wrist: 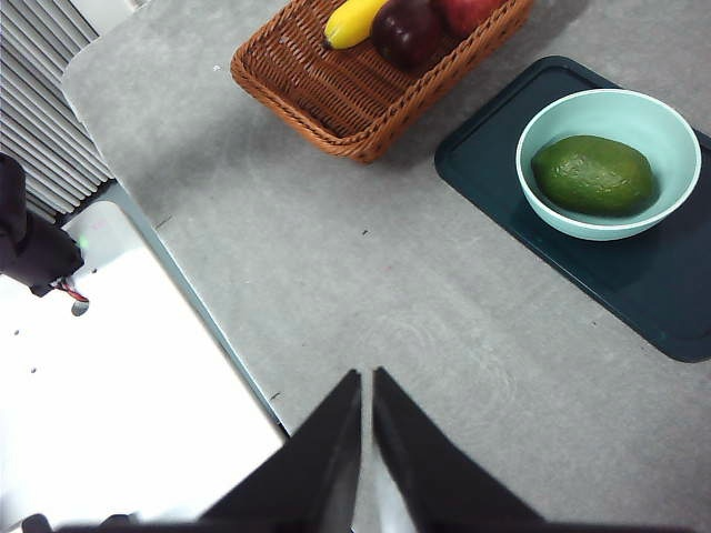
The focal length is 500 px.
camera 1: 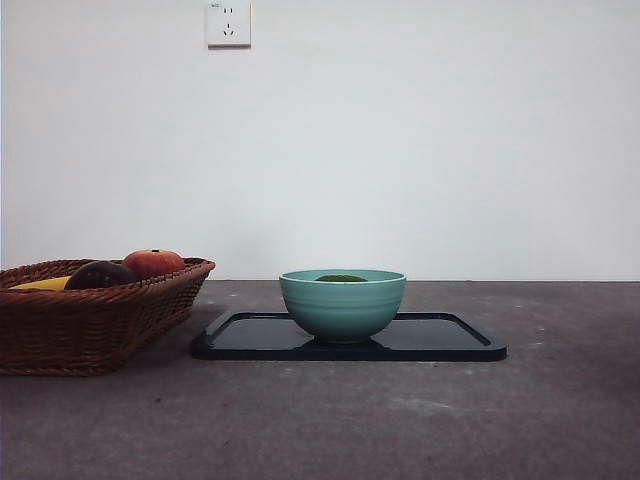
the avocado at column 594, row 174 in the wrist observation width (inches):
2.2
